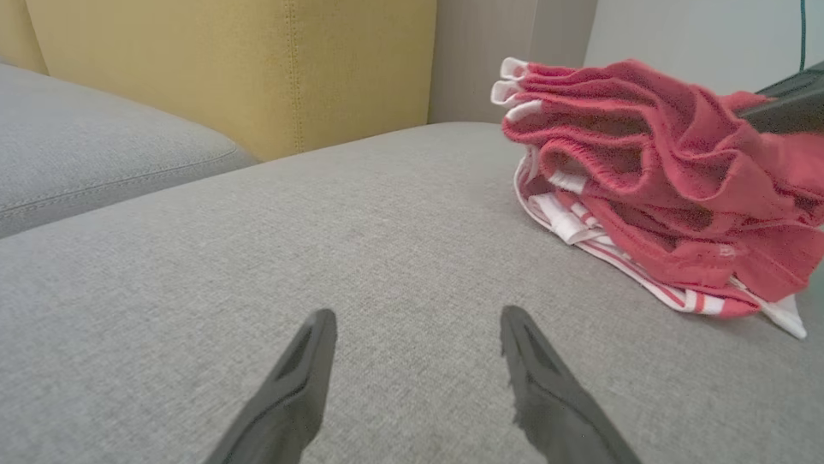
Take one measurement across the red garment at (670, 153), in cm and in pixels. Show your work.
Real span ~ 9.9 cm
Opposite edges: (636, 281), (689, 84)
Apparent span = sqrt((689 - 636)**2 + (281 - 84)**2) = 204 px
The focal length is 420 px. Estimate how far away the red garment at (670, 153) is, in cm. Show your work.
Depth = focal length * real span / apparent span = 420 * 9.9 / 204 = 20.4 cm
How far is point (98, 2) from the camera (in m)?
0.75
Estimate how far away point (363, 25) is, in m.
0.56
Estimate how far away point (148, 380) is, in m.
0.14
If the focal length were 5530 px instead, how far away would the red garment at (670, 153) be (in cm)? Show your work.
Depth = focal length * real span / apparent span = 5530 * 9.9 / 204 = 268.4 cm
